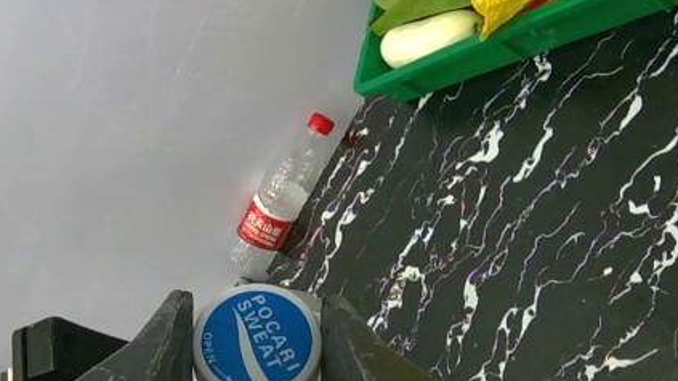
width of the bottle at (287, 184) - 59 mm.
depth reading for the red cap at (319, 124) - 790 mm.
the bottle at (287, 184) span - 242 mm.
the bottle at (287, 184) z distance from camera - 822 mm.
